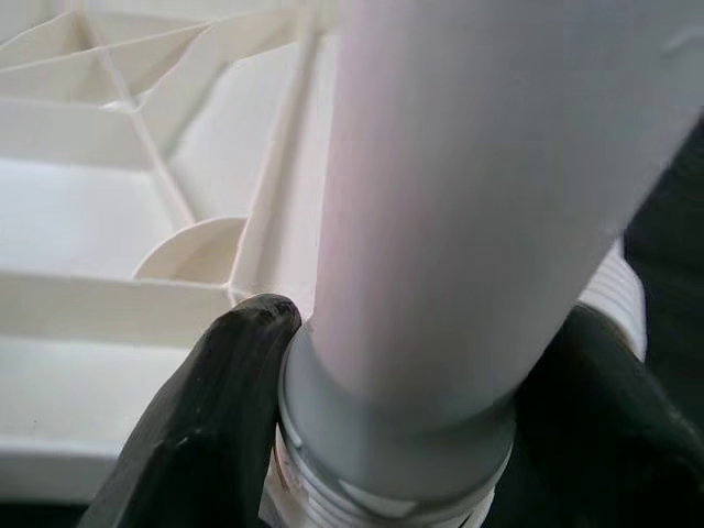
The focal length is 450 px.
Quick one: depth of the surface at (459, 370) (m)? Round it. The surface at (459, 370) sits about 0.05 m away.
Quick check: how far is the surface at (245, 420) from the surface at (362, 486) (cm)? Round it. Straight line: 2 cm.
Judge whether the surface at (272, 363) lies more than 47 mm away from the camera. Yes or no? Yes
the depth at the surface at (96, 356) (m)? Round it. Somewhere near 0.12 m.
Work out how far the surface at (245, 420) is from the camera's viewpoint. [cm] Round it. About 6 cm.
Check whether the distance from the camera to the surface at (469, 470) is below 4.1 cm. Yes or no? No
